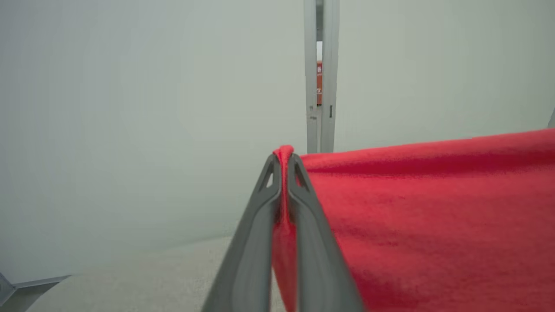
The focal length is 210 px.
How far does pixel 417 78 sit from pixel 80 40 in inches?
31.89

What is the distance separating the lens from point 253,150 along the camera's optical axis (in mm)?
592

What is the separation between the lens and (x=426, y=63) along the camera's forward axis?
21.98 inches

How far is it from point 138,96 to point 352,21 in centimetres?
53.4

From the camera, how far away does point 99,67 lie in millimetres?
455

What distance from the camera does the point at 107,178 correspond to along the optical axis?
1.820 ft

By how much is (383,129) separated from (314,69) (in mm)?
276

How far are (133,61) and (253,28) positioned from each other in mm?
277

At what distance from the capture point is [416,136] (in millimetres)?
644

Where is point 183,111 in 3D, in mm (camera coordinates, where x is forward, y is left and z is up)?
(522, 231, 91)

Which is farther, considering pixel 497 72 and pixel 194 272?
pixel 497 72

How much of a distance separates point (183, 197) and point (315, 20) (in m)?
0.585

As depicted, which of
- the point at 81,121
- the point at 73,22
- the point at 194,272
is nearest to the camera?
the point at 194,272

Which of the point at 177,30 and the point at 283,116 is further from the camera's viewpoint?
the point at 283,116

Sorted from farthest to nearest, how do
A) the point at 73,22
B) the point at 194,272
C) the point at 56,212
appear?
the point at 56,212 → the point at 73,22 → the point at 194,272

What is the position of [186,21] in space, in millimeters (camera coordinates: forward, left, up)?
(448, 195, 271)

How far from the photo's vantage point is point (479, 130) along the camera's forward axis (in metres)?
0.669

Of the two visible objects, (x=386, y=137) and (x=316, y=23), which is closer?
(x=316, y=23)

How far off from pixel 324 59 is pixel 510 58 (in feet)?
1.881

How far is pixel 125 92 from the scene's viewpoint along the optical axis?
0.484 m

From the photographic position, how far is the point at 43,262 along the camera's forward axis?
24.54 inches

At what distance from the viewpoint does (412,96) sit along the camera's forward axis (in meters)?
0.590

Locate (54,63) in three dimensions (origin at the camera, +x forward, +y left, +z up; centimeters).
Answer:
(43.5, 48.1, 18.5)
